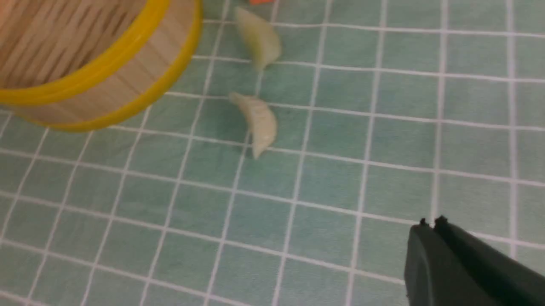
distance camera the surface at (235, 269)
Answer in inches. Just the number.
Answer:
11.1
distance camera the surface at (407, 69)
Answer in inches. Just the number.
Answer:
12.1
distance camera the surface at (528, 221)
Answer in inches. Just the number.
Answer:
9.8
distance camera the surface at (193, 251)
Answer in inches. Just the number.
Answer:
11.6
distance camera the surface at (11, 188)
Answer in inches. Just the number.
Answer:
13.9
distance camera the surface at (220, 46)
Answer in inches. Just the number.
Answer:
14.2
